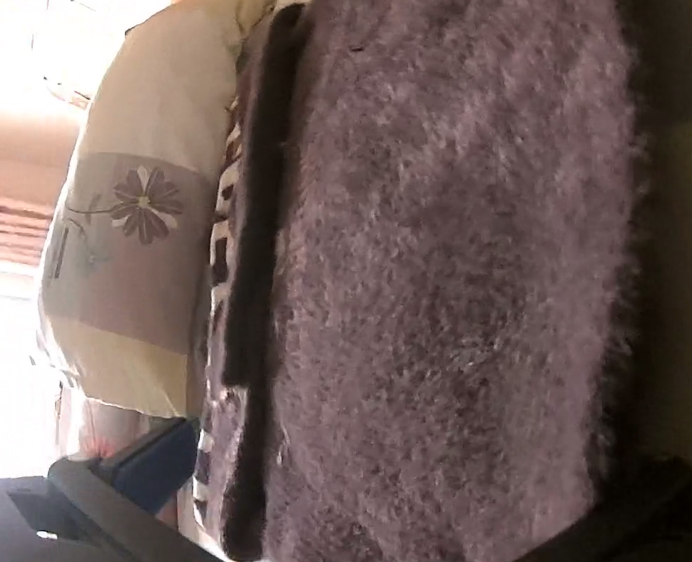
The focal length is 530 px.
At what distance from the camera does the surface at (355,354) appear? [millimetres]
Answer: About 241 mm.
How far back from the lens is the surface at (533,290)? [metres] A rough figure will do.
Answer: About 0.15 m.
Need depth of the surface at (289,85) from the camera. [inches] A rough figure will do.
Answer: About 16 in.
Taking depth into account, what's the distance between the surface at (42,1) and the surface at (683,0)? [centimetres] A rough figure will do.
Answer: About 154 cm.
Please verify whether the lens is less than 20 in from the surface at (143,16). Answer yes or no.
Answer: No.
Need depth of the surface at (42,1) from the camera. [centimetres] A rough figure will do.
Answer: About 114 cm.
